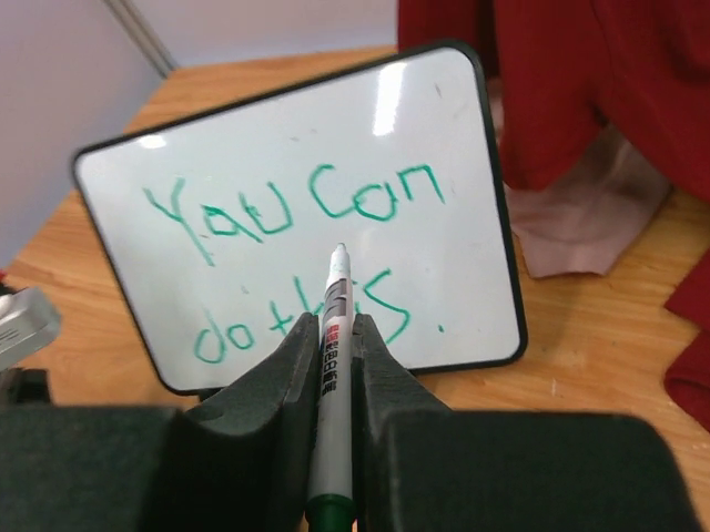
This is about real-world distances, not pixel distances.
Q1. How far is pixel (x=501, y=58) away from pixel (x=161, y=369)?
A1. 34.2 cm

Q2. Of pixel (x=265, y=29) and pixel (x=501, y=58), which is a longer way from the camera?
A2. Pixel (x=265, y=29)

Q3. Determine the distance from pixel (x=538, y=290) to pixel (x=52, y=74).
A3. 78.8 cm

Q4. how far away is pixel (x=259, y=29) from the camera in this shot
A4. 75.1 cm

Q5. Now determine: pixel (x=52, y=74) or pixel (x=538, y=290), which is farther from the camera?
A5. Pixel (x=52, y=74)

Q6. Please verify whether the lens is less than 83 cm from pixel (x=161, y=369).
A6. Yes

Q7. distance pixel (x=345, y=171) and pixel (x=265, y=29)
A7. 56.1 cm

